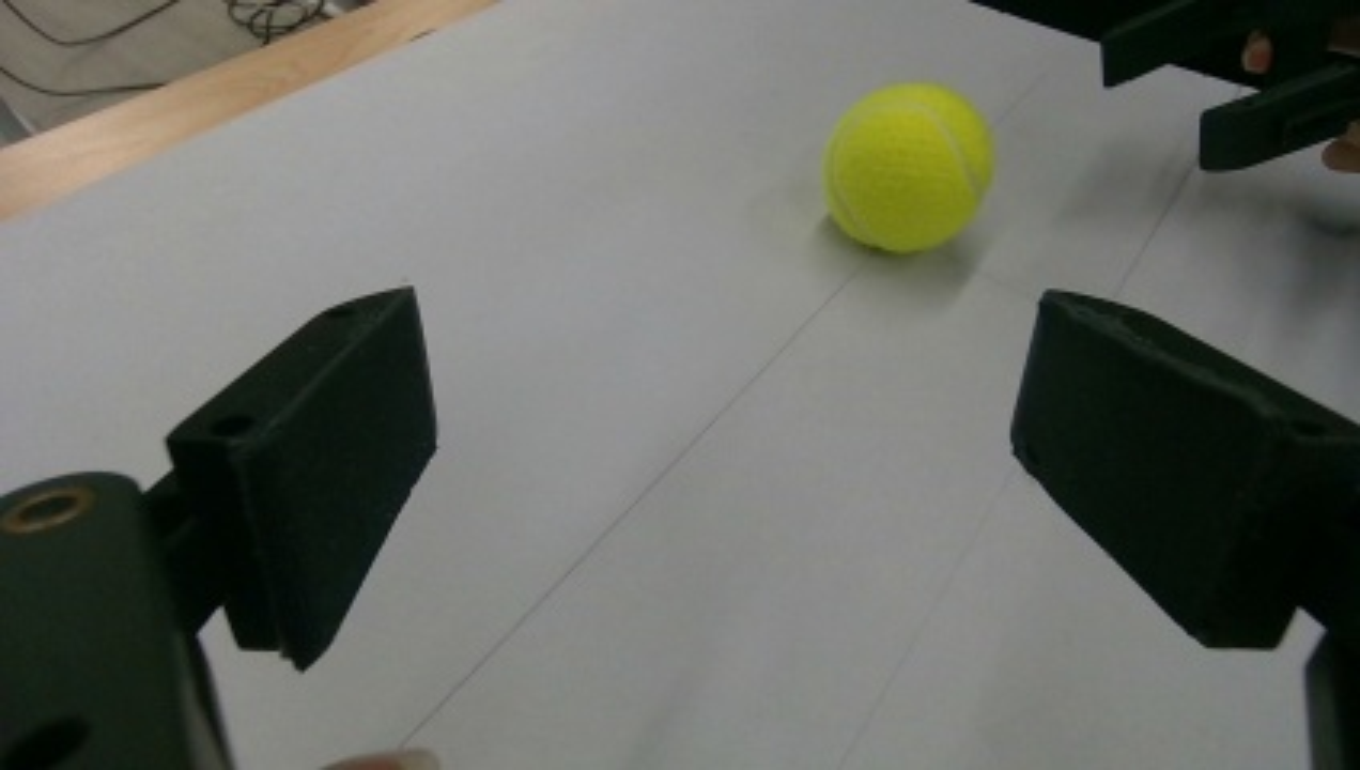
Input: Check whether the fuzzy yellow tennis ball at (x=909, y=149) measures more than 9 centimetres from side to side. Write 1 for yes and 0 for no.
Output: 0
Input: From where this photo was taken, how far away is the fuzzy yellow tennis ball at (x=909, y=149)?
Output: About 25.9 centimetres.
